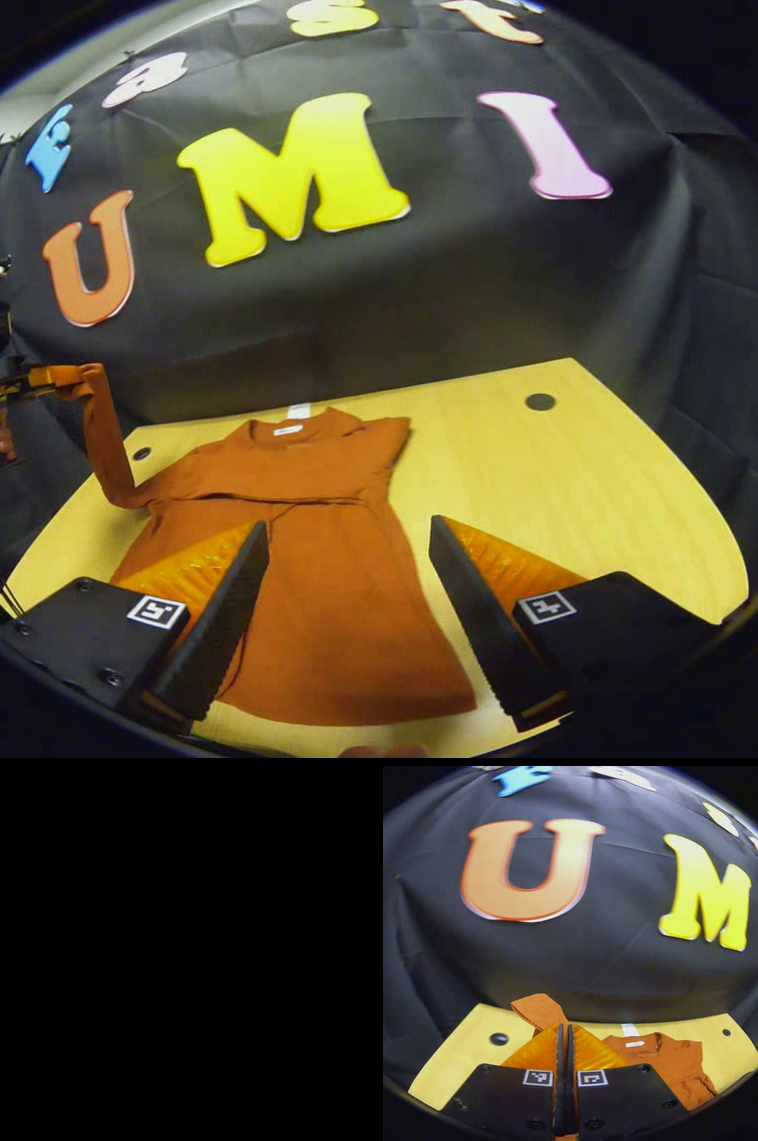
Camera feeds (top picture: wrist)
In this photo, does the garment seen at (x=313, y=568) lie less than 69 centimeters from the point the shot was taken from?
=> yep
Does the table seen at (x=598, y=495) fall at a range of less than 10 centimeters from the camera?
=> nope
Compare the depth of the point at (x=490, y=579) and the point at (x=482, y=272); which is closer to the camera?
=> the point at (x=490, y=579)
